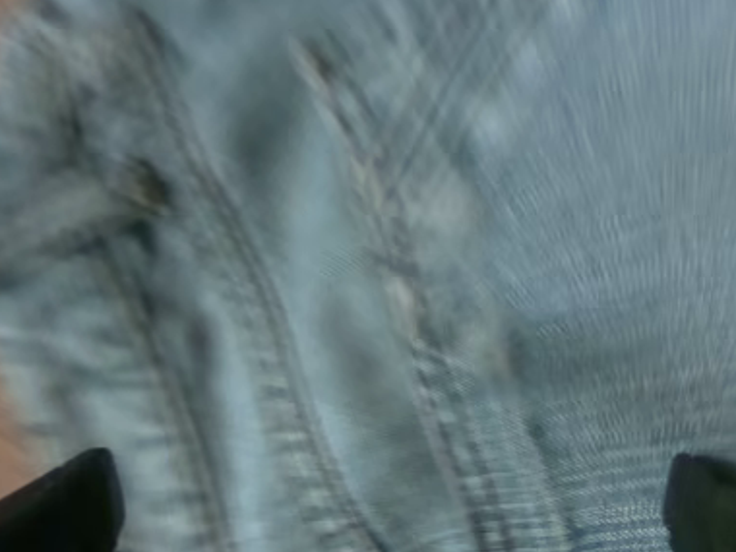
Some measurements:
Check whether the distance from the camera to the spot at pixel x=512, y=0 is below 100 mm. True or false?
false
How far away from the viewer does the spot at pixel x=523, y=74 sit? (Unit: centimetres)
15.0 cm
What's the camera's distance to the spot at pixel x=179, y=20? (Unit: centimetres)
20.8 cm
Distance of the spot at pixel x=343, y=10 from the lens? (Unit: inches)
6.9 in
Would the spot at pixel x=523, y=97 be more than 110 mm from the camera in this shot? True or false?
true
